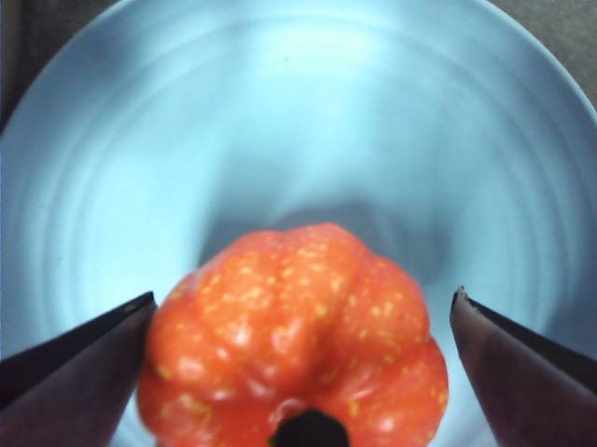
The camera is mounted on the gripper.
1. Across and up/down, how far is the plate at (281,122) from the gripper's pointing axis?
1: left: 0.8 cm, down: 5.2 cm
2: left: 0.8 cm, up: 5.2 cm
2
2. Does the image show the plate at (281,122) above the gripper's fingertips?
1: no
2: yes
2
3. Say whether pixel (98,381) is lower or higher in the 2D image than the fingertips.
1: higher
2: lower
2
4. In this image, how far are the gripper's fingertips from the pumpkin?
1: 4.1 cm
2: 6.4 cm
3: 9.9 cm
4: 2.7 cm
1
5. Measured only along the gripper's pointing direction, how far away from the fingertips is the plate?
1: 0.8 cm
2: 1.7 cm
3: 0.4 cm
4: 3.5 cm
4
